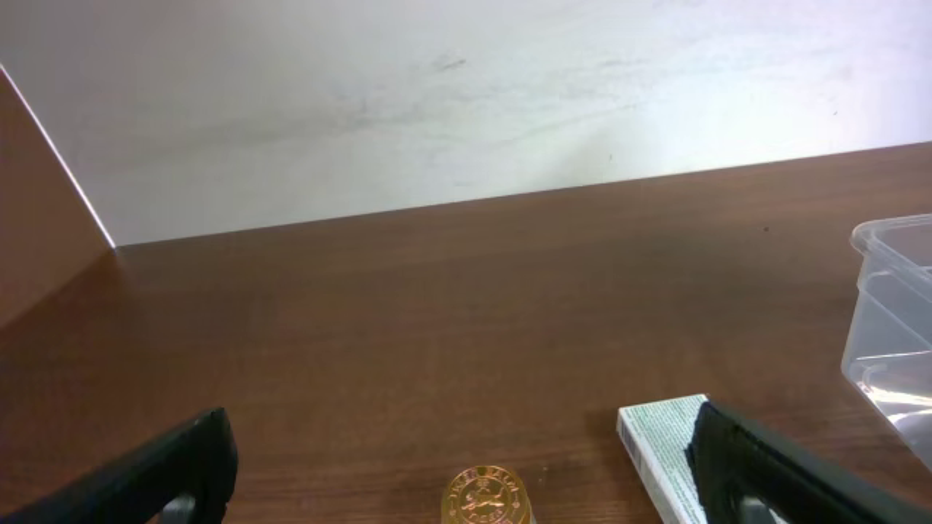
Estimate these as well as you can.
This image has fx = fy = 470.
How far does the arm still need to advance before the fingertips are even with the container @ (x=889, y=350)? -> 14 cm
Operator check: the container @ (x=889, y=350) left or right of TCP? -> Right
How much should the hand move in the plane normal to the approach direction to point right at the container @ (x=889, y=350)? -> Right: 23 cm, then down: 8 cm
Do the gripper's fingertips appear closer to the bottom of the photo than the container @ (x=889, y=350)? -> Yes
